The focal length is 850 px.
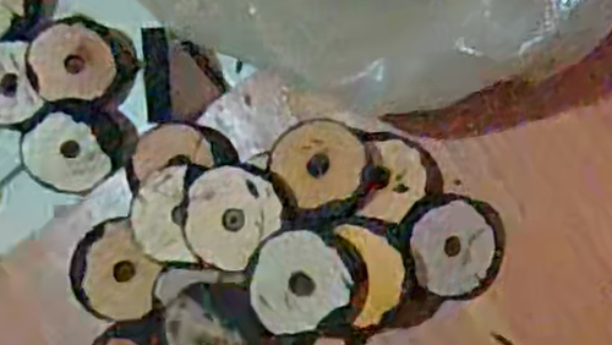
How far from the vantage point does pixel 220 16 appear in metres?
0.444

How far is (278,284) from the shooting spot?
393 millimetres

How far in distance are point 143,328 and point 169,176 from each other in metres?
0.079

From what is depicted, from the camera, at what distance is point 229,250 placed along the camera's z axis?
1.342 feet

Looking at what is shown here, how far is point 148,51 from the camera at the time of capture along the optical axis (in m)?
0.454

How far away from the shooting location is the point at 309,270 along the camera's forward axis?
15.46 inches

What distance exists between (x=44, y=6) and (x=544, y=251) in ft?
1.008

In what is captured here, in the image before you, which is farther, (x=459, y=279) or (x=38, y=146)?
(x=38, y=146)

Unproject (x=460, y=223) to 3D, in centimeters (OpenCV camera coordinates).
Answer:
(7.6, 2.5, 41.3)

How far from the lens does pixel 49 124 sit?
0.469 m

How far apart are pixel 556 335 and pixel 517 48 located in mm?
160

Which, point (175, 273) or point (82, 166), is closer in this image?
point (175, 273)

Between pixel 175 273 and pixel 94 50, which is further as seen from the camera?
pixel 94 50

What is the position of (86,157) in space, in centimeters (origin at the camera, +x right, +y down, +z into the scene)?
(-11.6, -0.9, 46.9)

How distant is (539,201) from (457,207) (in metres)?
0.050

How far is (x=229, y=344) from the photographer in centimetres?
39.6

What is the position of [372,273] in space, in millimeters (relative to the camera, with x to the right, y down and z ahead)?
(32, 47, 401)

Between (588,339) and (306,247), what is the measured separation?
153 millimetres

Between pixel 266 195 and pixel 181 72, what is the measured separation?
9.8cm

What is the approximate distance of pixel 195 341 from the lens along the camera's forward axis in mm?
406

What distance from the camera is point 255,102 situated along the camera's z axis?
45.4cm
